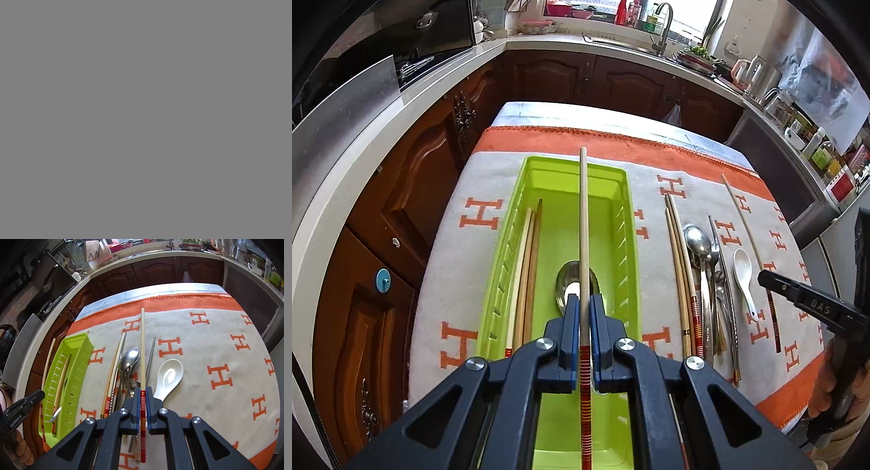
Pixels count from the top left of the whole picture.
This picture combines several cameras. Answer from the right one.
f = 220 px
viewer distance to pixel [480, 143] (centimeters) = 30.6
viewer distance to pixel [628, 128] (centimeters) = 40.1
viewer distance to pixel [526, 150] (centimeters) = 30.7
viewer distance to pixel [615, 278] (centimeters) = 21.6
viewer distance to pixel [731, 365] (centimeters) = 18.4
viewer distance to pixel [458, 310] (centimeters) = 17.9
